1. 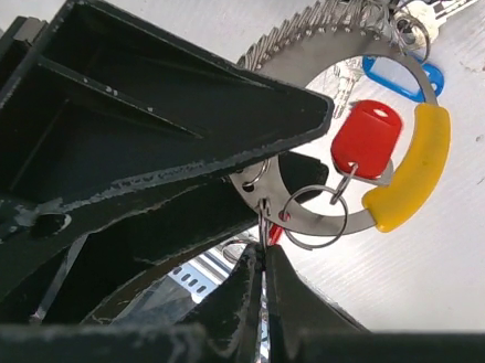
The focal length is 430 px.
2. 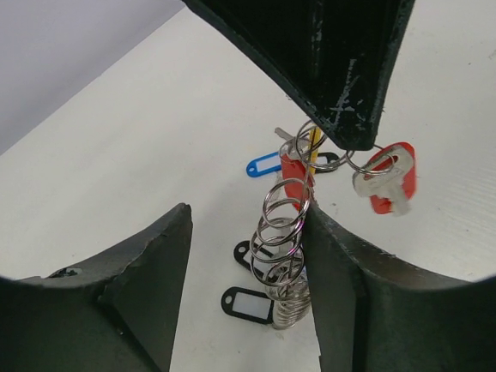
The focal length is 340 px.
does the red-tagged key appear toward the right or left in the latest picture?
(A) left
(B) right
B
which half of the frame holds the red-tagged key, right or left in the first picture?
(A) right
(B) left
A
